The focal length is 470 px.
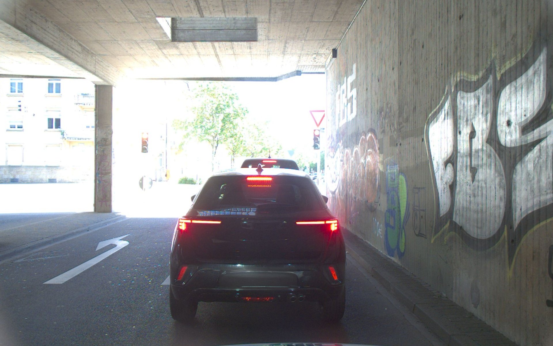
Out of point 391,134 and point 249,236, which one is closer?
point 249,236

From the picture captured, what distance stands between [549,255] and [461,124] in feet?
6.36

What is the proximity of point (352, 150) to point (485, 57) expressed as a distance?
6839mm

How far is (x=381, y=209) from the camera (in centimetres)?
860

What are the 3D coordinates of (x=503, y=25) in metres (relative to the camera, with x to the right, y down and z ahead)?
(2.07, -1.28, 4.33)

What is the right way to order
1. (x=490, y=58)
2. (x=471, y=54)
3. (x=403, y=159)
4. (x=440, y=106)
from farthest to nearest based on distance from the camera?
1. (x=403, y=159)
2. (x=440, y=106)
3. (x=471, y=54)
4. (x=490, y=58)

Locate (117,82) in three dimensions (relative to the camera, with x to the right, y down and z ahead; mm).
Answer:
(-5524, -2829, 15709)

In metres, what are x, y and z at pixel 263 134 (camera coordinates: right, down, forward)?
(-2.97, -5.61, 77.48)

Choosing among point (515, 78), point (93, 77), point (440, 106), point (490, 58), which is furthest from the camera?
point (93, 77)

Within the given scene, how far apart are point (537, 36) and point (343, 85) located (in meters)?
8.95

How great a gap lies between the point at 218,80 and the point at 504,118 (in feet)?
46.8

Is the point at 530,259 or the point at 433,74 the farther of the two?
the point at 433,74

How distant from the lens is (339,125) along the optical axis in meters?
13.2

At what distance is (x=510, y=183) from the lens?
420cm

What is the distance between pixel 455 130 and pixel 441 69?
885 mm

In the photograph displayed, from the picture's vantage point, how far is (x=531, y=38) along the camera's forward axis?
386 cm

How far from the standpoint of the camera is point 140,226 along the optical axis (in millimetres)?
12660

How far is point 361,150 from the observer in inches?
407

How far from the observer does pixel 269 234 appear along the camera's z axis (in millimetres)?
4258

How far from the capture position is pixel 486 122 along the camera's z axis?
460 cm

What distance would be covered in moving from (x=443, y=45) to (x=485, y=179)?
6.22 feet

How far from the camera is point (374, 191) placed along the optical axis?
9.21 m
